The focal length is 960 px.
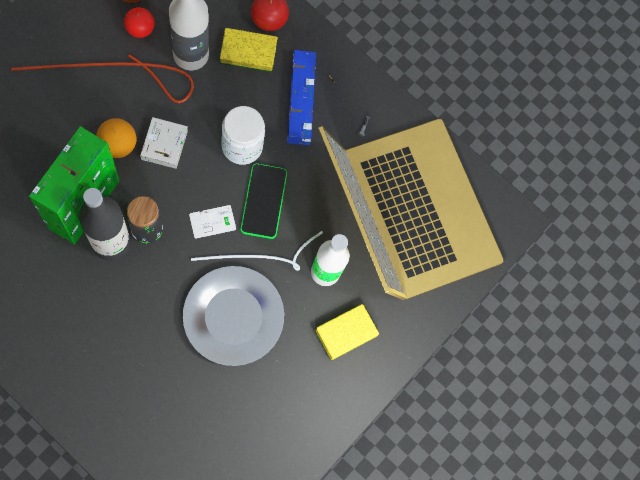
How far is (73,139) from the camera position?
1737 millimetres

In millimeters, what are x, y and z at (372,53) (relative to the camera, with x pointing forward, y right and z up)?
(2977, 163, 579)

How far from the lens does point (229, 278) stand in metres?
1.912

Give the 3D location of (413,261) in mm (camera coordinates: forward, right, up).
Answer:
(1959, 191, -44)

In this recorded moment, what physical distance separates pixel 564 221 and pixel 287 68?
1.208 m

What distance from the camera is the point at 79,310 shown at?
6.152 feet

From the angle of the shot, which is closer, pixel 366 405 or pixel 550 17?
pixel 366 405

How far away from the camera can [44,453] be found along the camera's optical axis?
2.567 metres

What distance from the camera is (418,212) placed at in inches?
78.30

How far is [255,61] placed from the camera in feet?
6.635

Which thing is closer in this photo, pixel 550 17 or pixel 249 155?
pixel 249 155

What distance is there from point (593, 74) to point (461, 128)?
0.479 m

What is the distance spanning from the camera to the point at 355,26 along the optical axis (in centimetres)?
299.5

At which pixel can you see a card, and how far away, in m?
(212, 221), 1.949 m

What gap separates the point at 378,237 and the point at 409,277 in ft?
0.363

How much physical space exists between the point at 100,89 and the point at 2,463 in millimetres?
1130

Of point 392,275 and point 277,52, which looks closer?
point 392,275

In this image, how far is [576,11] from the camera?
3092 mm
